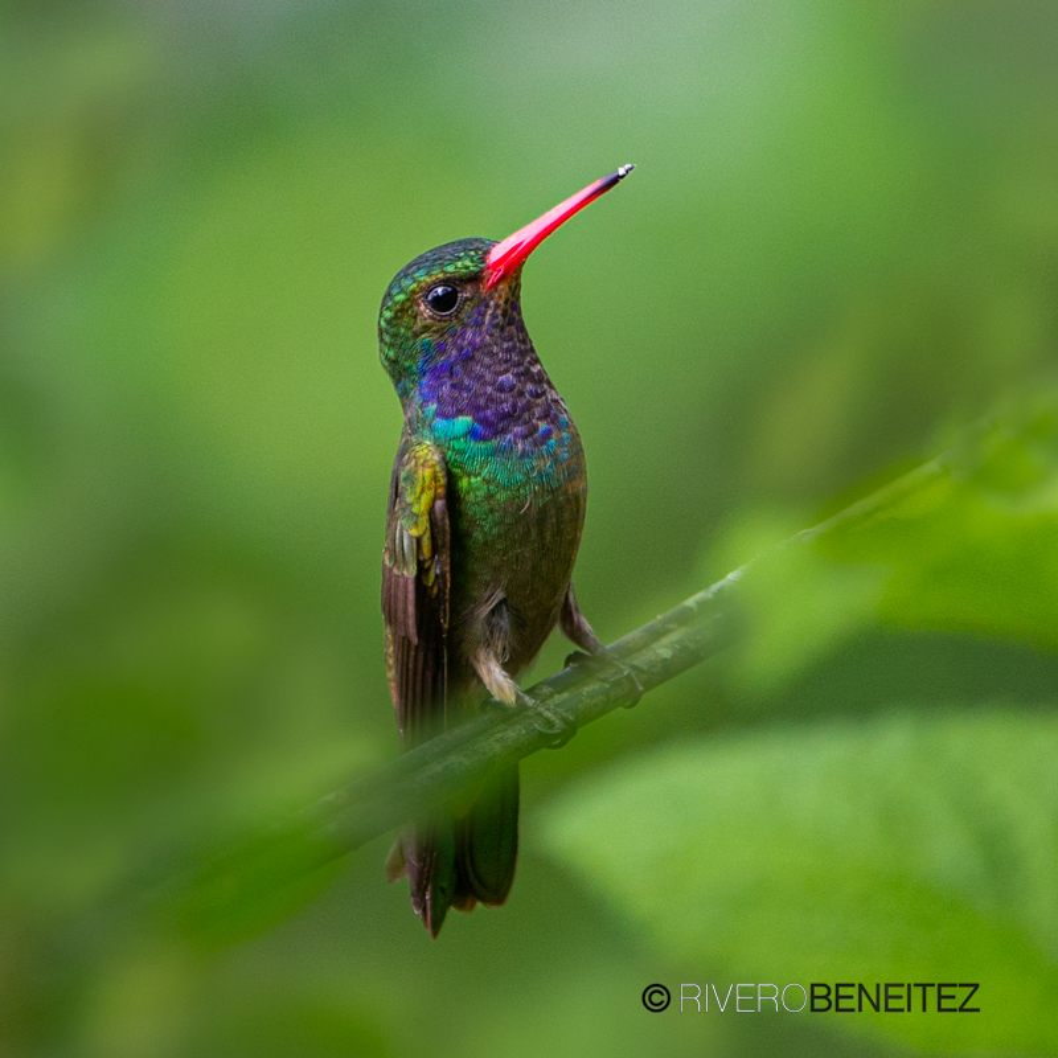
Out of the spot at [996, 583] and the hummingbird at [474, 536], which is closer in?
The spot at [996, 583].

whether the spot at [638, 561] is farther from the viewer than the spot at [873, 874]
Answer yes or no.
Yes.

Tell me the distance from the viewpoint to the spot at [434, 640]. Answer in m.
0.201 meters.

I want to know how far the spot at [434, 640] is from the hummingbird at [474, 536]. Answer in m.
0.012 meters.

